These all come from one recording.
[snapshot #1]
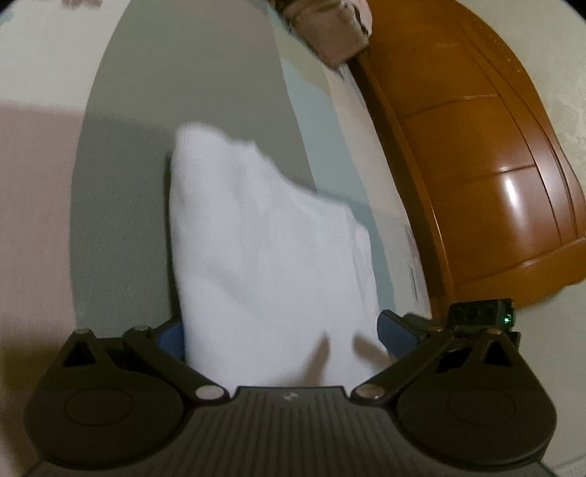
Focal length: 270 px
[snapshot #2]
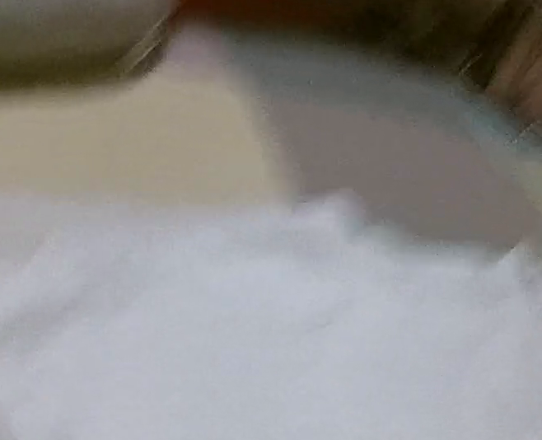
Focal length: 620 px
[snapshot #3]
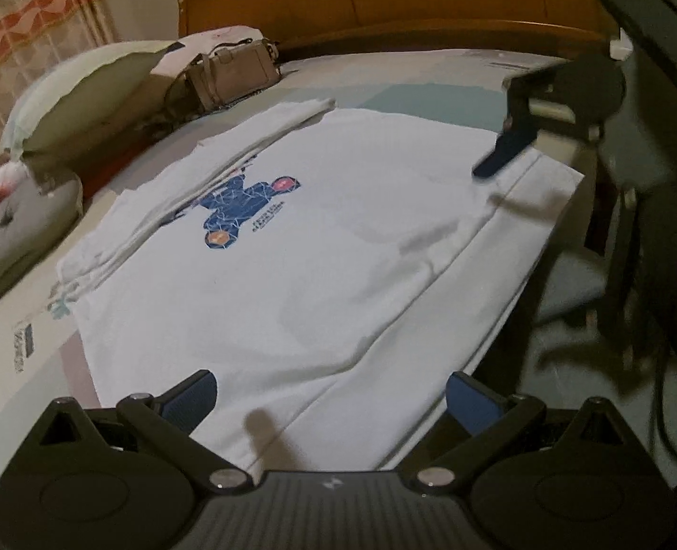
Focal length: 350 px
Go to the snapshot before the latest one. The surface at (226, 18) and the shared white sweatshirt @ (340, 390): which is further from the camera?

The surface at (226, 18).

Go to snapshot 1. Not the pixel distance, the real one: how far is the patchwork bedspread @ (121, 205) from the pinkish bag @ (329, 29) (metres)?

Around 0.628 m, point to point.

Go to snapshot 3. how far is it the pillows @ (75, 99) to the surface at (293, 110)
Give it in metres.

Estimated: 0.467 m.

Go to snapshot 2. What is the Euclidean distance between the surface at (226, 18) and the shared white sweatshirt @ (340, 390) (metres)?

Somewhere around 0.328 m.

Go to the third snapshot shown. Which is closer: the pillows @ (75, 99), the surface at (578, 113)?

It's the surface at (578, 113).

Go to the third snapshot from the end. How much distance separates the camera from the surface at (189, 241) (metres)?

Maybe 0.127 m.

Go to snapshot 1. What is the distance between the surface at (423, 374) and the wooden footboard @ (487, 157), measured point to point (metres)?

It comes to 0.785 m.

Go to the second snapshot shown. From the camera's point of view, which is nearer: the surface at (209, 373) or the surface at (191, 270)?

Going with the surface at (209, 373).

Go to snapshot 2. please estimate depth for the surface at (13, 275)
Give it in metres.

Around 0.191 m.

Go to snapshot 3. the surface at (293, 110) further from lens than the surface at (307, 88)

No.

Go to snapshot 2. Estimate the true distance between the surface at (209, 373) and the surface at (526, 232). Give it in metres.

They're about 0.276 m apart.

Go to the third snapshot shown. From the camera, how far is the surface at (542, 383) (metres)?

The surface at (542, 383) sits about 0.159 m away.

